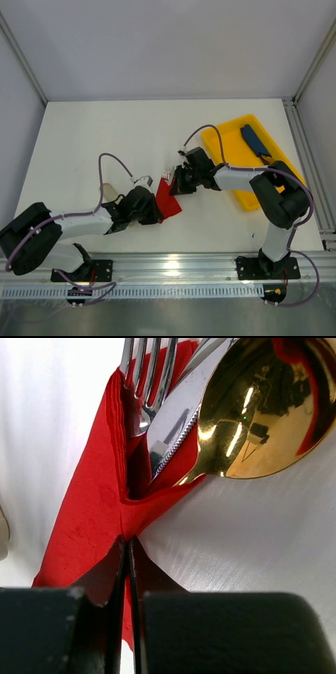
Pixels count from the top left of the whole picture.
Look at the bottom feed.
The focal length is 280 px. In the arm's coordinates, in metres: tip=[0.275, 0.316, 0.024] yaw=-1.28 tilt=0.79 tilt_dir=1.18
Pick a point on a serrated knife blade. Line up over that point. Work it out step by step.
Serrated knife blade: pixel (177, 426)
Going straight down, the gripper lands at: (137, 535)
Offset right in the image ≈ 0.028 m
Offset up in the image ≈ 0.063 m
Image right, in the arm's axes = (cos(yaw), sin(yaw)) = (cos(-1.28), sin(-1.28)) = (0.287, -0.958)
Image up, in the arm's axes = (-sin(yaw), cos(yaw)) = (0.958, 0.287)
Move = offset right × image right + offset up × image up = 0.028 × (0.287, -0.958) + 0.063 × (0.958, 0.287) = (0.068, -0.009) m
Target = tip + move = (0.275, 0.316) + (0.068, -0.009) = (0.343, 0.307) m
Length of the move = √(0.068² + (-0.009)²) = 0.069 m
Already lined up (within 0.02 m)? 0.069 ≥ 0.02, so no
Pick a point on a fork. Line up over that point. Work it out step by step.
Fork: pixel (148, 381)
Going straight down, the gripper lands at: (137, 535)
Offset right in the image ≈ 0.014 m
Offset up in the image ≈ 0.078 m
Image right, in the arm's axes = (cos(yaw), sin(yaw)) = (cos(-1.28), sin(-1.28)) = (0.287, -0.958)
Image up, in the arm's axes = (-sin(yaw), cos(yaw)) = (0.958, 0.287)
Move = offset right × image right + offset up × image up = 0.014 × (0.287, -0.958) + 0.078 × (0.958, 0.287) = (0.079, 0.009) m
Target = tip + move = (0.275, 0.316) + (0.079, 0.009) = (0.354, 0.325) m
Length of the move = √(0.079² + 0.009²) = 0.080 m
Already lined up (within 0.02 m)? 0.080 ≥ 0.02, so no
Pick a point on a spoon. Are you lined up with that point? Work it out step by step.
Spoon: pixel (265, 402)
Going straight down, the gripper lands at: (137, 535)
Offset right in the image ≈ 0.059 m
Offset up in the image ≈ 0.073 m
Image right, in the arm's axes = (cos(yaw), sin(yaw)) = (cos(-1.28), sin(-1.28)) = (0.287, -0.958)
Image up, in the arm's axes = (-sin(yaw), cos(yaw)) = (0.958, 0.287)
Move = offset right × image right + offset up × image up = 0.059 × (0.287, -0.958) + 0.073 × (0.958, 0.287) = (0.087, -0.036) m
Target = tip + move = (0.275, 0.316) + (0.087, -0.036) = (0.362, 0.280) m
Length of the move = √(0.087² + (-0.036)²) = 0.094 m
Lined up (within 0.02 m)? 0.094 ≥ 0.02, so no
